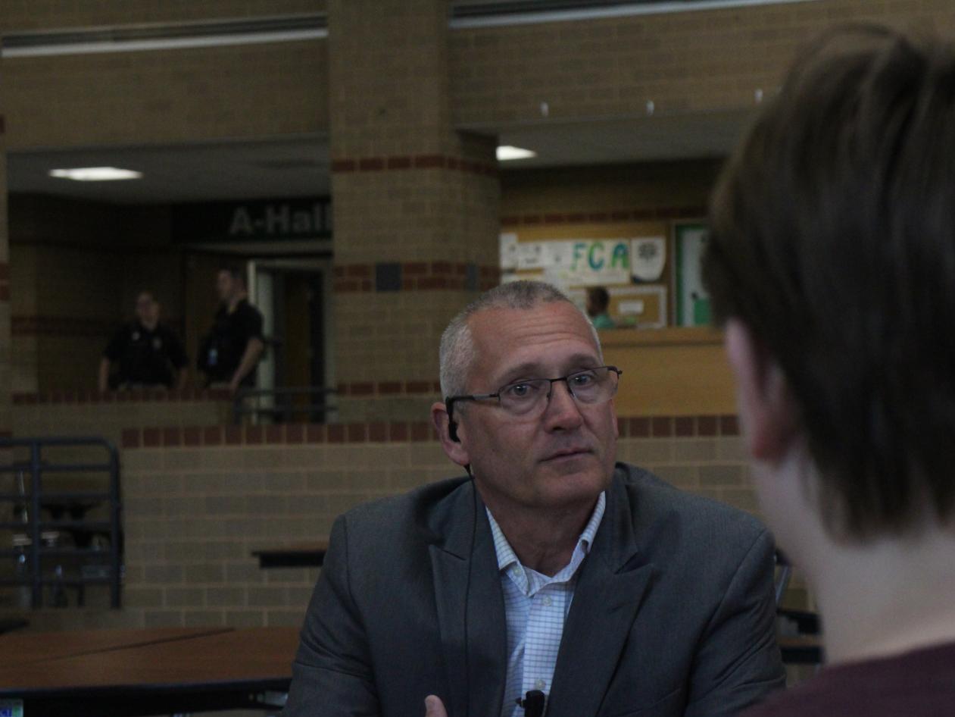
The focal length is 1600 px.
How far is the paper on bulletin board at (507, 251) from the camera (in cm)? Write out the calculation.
Edge pixels: (509, 232), (508, 269)
True size: about 37.5 cm
Size in pixels = sqrt((509 - 508)^2 + (269 - 232)^2) = 37 px
Depth = focal length * true size / size in pixels = 1600 * 37.5 / 37 = 1621.6 cm
